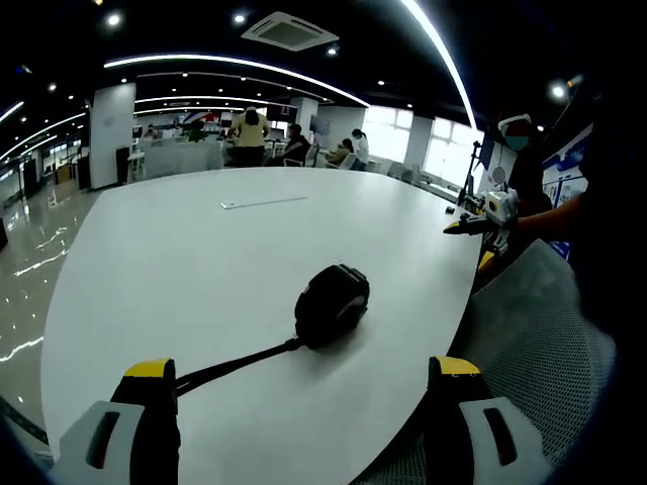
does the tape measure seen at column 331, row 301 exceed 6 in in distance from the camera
Yes
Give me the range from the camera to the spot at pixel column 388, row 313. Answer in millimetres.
~301 mm
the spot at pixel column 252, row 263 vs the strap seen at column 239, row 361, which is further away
The spot at pixel column 252, row 263
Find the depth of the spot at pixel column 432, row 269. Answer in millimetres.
~447 mm
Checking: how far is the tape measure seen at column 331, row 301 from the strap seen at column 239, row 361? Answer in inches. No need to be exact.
~5 in
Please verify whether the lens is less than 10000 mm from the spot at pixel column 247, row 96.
Yes
